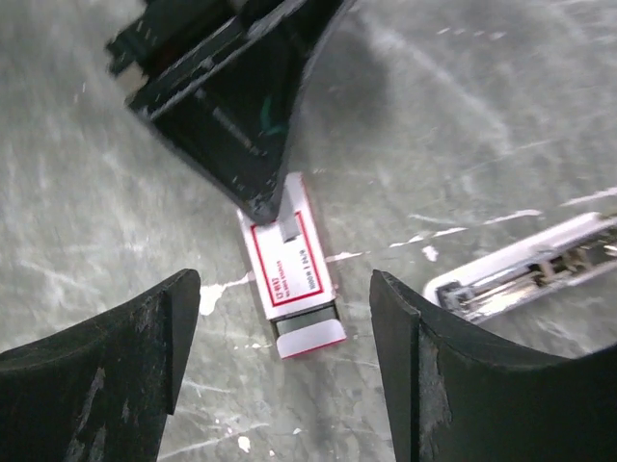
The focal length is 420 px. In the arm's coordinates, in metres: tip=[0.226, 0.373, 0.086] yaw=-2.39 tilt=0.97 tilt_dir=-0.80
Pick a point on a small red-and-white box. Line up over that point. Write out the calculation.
Small red-and-white box: at (296, 289)
Going straight down, the gripper lands at: (292, 278)
Offset right in the picture ≈ 0.002 m
Offset up in the picture ≈ -0.006 m
Picture right, in the arm's axes = (cos(yaw), sin(yaw)) = (cos(-2.39), sin(-2.39)) = (-0.731, -0.683)
Picture up, in the arm's axes = (-sin(yaw), cos(yaw)) = (0.683, -0.731)
Move = offset right * picture right + offset up * picture up = 0.002 * (-0.731, -0.683) + (-0.006) * (0.683, -0.731) = (-0.006, 0.003) m
New position = tip + move = (0.226, 0.373) + (-0.006, 0.003) = (0.220, 0.376) m
Distance to move = sqrt((-0.006)^2 + 0.003^2) = 0.007 m
Lined up to begin with (within 0.02 m)? 0.007 < 0.02, so yes
